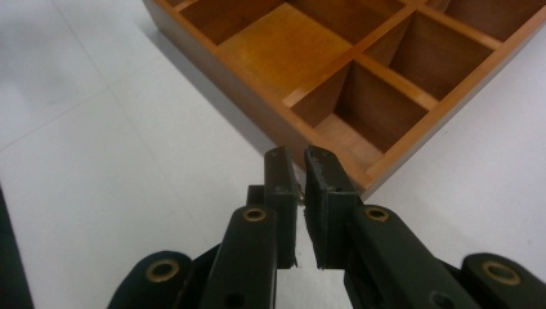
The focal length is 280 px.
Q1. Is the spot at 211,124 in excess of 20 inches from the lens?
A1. no

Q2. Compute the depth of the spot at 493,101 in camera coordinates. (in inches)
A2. 8.3

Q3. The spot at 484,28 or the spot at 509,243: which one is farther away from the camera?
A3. spot at 484,28

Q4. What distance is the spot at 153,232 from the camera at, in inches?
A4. 7.5

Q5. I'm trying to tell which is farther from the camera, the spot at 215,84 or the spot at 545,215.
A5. spot at 215,84

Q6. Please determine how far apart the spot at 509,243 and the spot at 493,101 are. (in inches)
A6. 4.2

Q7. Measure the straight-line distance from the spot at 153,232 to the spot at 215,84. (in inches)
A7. 5.0

